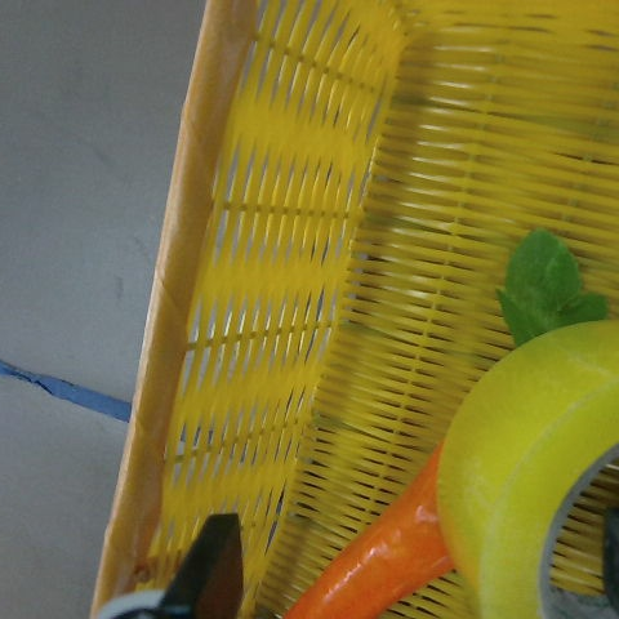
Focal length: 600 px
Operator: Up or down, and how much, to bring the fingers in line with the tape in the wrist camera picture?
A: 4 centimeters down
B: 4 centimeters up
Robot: B
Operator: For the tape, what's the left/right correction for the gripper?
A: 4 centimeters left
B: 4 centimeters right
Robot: B
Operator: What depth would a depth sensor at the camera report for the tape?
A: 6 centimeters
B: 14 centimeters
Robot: B
